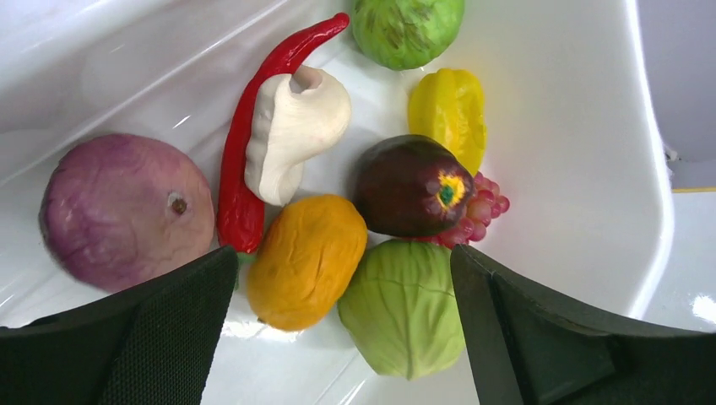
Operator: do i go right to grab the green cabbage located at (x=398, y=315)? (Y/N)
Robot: Y
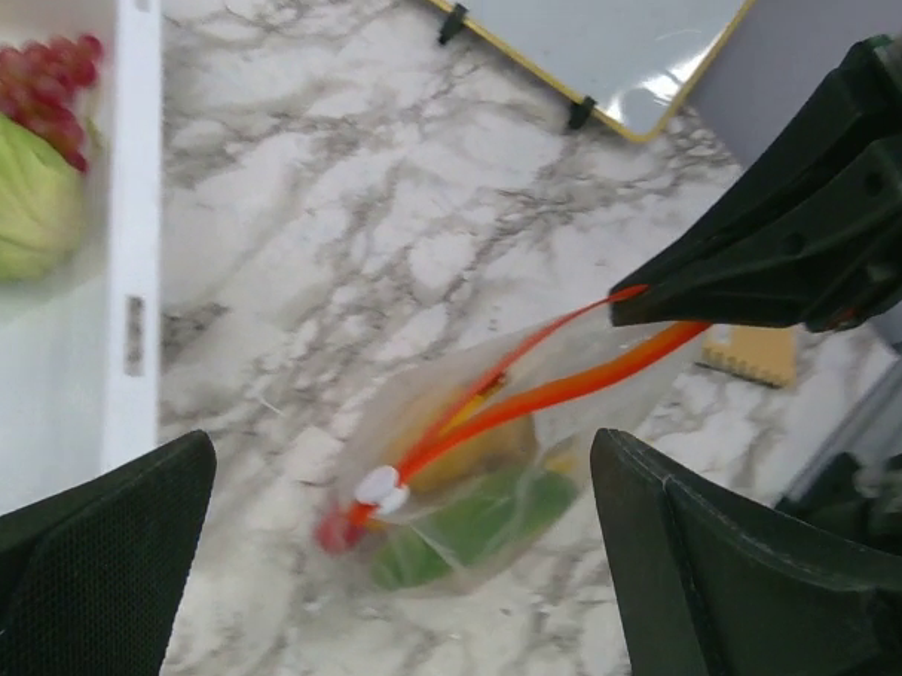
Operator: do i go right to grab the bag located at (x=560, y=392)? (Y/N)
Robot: Y
